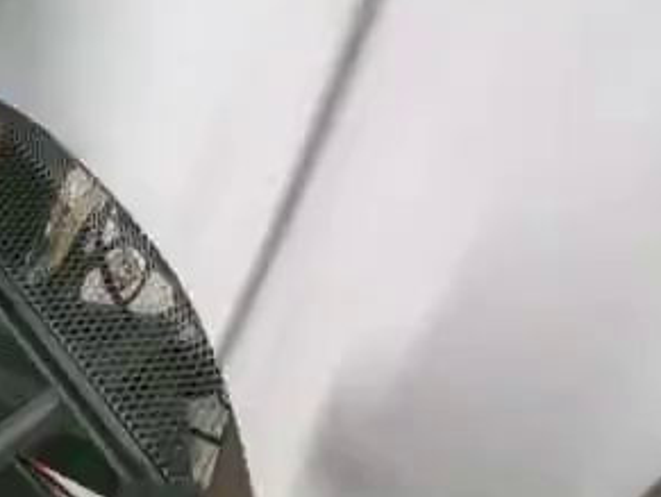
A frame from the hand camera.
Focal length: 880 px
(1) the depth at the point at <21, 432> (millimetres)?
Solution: Approximately 275 mm.
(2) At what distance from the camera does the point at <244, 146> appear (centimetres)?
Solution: 23.7 cm from the camera.
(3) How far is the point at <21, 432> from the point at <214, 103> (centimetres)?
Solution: approx 11.8 cm
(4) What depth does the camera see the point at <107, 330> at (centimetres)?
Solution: Looks like 29.1 cm.
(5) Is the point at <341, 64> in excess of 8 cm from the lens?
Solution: yes
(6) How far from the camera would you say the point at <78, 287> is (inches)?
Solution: The point at <78, 287> sits about 11.8 in away.
